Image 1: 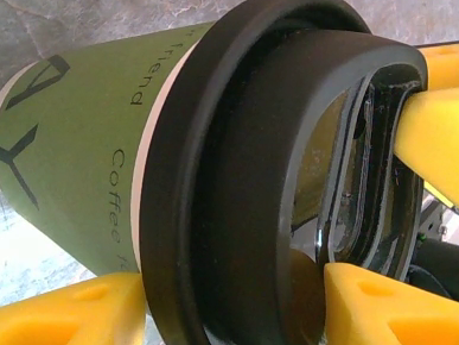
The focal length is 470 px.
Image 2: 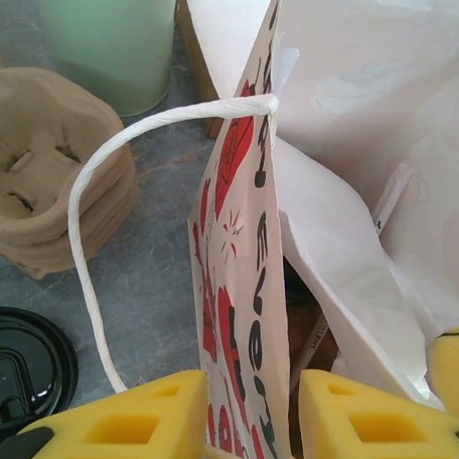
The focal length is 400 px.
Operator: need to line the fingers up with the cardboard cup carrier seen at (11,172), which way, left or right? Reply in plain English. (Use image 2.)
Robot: Easy: left.
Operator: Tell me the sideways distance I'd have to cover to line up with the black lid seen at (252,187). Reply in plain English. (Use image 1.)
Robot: About 0.004 m right, I think.
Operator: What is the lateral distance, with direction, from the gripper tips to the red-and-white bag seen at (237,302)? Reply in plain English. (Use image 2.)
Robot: Just about 0.005 m left.
